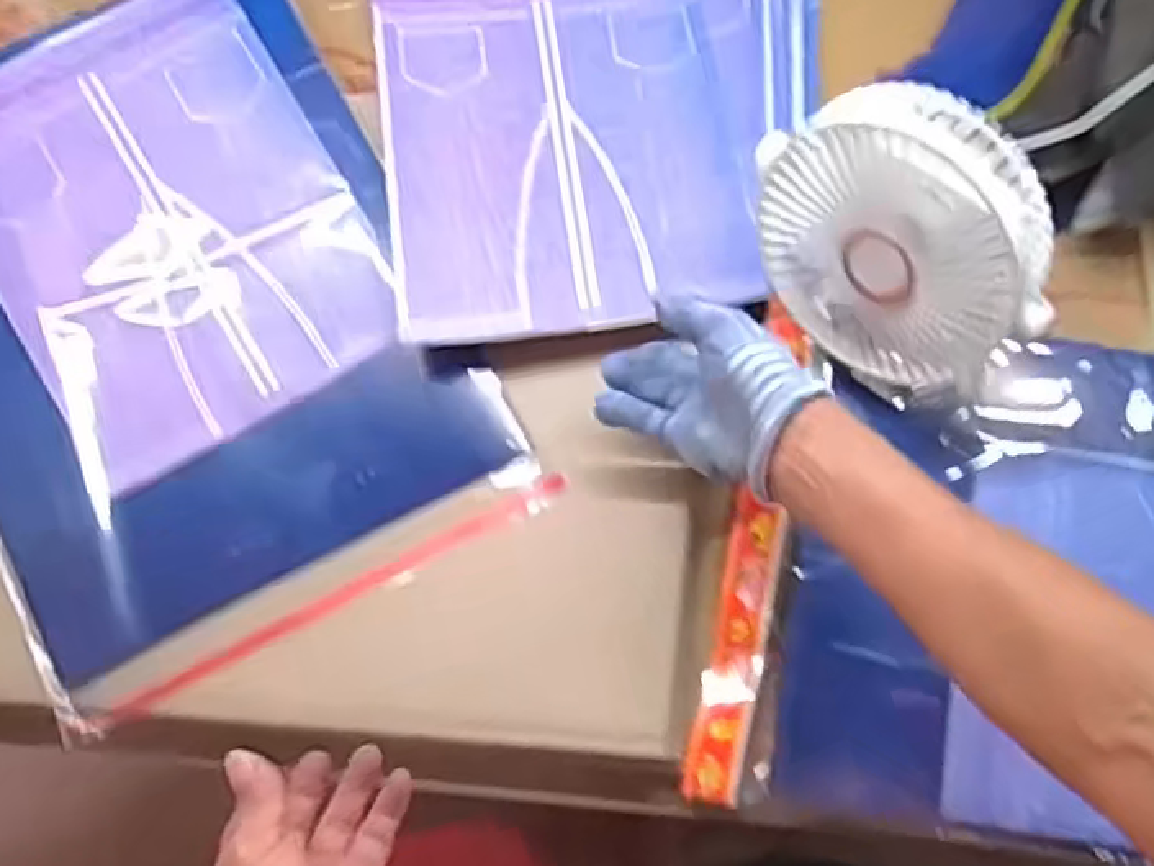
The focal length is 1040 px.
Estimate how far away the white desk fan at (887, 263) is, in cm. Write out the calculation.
Endpoints: (905, 82), (905, 402)
Real size ≈ 16.6 cm
Apparent size = 402 - 82 = 320 px
Distance = focal length · real size / apparent size = 1040 · 16.6 / 320 = 54.0 cm
